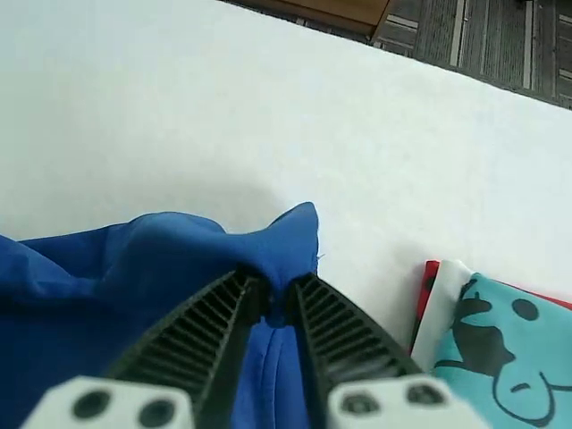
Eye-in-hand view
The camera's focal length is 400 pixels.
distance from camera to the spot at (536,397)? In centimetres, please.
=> It's about 16 centimetres away.
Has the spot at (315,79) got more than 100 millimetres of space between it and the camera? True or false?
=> true
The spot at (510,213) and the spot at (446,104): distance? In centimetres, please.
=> I'd say 8 centimetres.
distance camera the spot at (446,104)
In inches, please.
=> The camera is 11 inches from the spot at (446,104).
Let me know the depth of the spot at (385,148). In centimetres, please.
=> It's 26 centimetres away.
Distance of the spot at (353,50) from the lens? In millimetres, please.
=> Maybe 278 millimetres.
